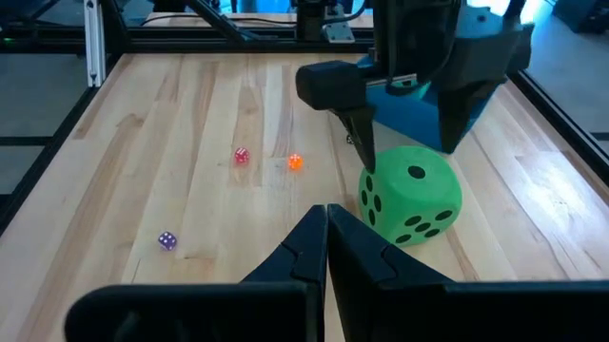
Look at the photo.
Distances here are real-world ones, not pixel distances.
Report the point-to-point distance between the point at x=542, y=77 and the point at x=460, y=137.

264.1 centimetres.

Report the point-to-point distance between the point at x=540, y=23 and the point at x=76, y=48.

378.7 centimetres.

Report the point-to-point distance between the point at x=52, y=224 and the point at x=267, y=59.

42.5 centimetres.

